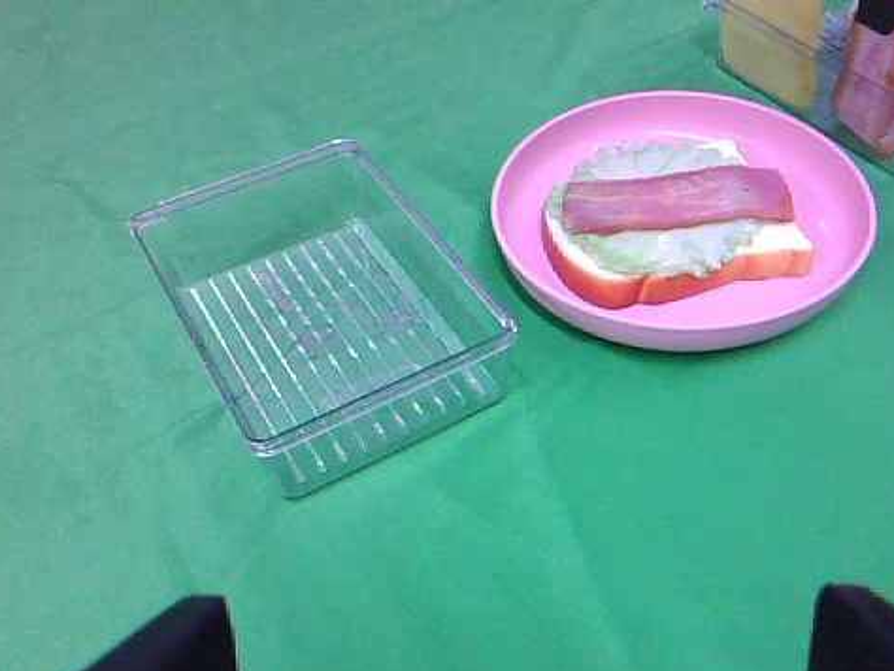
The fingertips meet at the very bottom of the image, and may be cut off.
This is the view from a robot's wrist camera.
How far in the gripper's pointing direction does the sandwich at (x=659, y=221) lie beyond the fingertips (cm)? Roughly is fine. around 41 cm
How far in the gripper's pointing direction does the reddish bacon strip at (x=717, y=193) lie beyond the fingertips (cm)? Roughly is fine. around 42 cm
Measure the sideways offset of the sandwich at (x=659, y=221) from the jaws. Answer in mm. 83 mm to the right
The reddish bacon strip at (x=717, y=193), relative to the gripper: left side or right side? right
